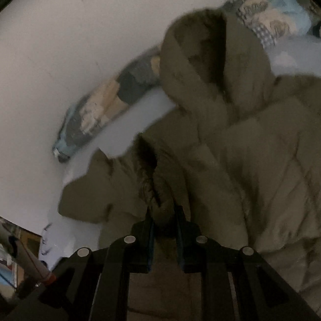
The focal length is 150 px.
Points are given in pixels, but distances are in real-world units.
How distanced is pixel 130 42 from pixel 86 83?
1.535 ft

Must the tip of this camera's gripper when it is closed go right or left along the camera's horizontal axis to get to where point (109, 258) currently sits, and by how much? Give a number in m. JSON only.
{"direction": "left", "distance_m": 0.028}

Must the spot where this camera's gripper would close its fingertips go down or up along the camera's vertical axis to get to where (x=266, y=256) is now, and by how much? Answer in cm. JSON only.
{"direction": "down", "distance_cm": 3.3}

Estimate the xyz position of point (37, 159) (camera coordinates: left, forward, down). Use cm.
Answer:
(73.0, 69.0, -1.9)

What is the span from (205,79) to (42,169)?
0.928 m

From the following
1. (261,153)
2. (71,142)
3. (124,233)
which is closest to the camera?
(261,153)

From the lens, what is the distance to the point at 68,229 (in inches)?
15.63

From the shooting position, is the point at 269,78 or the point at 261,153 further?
the point at 269,78

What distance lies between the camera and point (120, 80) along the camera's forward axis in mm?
530

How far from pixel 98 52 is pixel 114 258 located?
3.709 feet

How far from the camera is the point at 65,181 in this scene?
25.88 inches

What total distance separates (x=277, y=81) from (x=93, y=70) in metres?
1.102

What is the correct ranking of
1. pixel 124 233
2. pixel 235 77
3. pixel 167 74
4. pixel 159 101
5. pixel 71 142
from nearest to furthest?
pixel 124 233 < pixel 235 77 < pixel 167 74 < pixel 159 101 < pixel 71 142

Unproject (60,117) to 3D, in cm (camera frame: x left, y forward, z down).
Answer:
(72.0, 89.3, -31.9)

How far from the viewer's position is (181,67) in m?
0.276

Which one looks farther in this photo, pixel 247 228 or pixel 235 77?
pixel 235 77

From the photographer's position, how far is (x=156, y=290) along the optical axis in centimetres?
12.1

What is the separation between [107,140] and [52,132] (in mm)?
601

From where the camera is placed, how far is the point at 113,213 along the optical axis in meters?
0.231

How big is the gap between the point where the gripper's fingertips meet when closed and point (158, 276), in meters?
0.081

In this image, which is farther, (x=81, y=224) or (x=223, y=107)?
(x=81, y=224)

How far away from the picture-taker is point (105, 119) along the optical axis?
0.632 m

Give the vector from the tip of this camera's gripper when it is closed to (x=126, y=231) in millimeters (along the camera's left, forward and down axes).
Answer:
(50, 62, 52)

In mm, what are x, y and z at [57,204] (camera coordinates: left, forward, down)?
(497, 582, 200)

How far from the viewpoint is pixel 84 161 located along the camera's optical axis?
1.983ft

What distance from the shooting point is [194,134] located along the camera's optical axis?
0.774 feet

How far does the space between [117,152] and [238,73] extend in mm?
376
